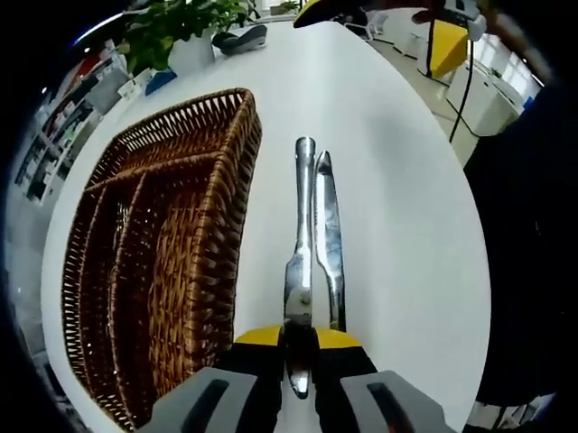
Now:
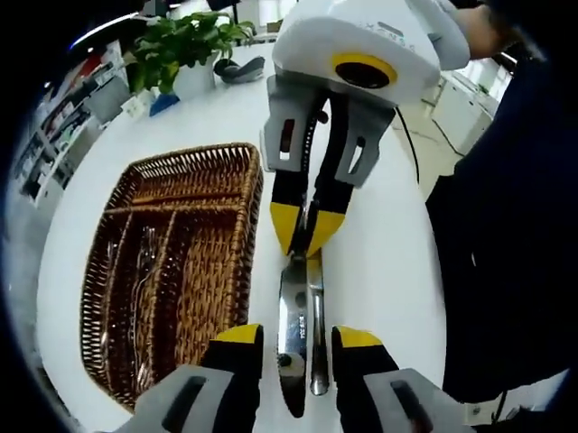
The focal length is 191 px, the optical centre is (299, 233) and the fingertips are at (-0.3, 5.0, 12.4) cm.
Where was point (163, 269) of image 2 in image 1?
[126, 247]
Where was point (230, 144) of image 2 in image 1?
[219, 92]
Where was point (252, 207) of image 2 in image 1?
[242, 158]
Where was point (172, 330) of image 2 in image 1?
[143, 327]
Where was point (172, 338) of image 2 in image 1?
[143, 338]
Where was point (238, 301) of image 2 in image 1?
[215, 291]
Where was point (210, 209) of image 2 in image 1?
[184, 163]
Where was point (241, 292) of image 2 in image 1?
[221, 278]
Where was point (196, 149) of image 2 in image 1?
[180, 105]
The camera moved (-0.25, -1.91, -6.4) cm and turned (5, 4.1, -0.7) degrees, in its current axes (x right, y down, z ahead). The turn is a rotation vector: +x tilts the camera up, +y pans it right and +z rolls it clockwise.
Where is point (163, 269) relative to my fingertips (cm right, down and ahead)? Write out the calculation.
In image 1: (126, 247)
Lens distortion: too large to triangulate
Depth ≈ 15.2 cm
Right of the camera ≈ -13.6 cm
Down from the camera ≈ 3.5 cm
From the fingertips = (right, down, depth) − fingertips = (-13.6, 3.5, 15.2) − (-0.3, 5.0, 12.4) = (-13.3, -1.5, 2.8) cm
Between the fingers? no
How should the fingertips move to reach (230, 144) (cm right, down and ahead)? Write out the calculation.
In image 1: (219, 92)
Lens distortion: too large to triangulate
Depth ≈ 21.3 cm
Right of the camera ≈ -8.8 cm
Down from the camera ≈ -11.3 cm
From the fingertips = (right, down, depth) − fingertips = (-8.8, -11.3, 21.3) − (-0.3, 5.0, 12.4) = (-8.5, -16.3, 8.9) cm
Between the fingers? no
